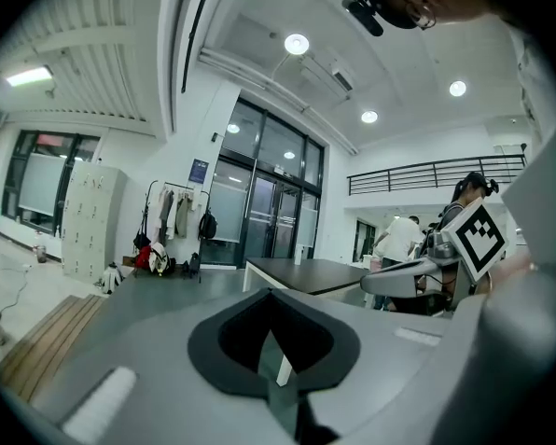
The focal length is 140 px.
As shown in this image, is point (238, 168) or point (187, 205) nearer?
point (187, 205)

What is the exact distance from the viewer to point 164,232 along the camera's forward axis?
1879 millimetres

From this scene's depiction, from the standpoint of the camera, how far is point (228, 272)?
283.0 centimetres

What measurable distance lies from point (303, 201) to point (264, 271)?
385.5cm

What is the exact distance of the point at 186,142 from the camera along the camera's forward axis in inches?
87.54

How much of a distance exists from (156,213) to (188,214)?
2.093 feet

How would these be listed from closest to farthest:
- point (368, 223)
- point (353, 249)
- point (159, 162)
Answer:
point (159, 162)
point (353, 249)
point (368, 223)

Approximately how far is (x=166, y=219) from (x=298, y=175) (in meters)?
3.856

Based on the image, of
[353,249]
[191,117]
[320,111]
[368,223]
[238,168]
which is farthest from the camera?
[368,223]

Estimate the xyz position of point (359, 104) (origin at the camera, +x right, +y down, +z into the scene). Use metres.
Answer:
(2.663, -3.781, 3.399)

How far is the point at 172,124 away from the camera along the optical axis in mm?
1847

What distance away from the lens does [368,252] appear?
7.692 meters

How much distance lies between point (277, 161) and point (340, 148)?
3355mm

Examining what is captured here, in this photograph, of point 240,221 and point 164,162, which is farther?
point 240,221

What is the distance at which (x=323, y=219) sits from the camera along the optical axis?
474.5 centimetres

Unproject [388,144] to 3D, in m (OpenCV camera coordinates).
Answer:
(4.373, -3.059, 4.365)

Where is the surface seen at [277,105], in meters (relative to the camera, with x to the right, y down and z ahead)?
(0.025, -3.418, 3.444)

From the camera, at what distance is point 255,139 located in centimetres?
347.7

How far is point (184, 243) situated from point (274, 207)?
241.6 cm

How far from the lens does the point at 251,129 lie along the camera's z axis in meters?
3.397

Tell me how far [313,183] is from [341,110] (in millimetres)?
2753

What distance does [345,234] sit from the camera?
557.9 centimetres
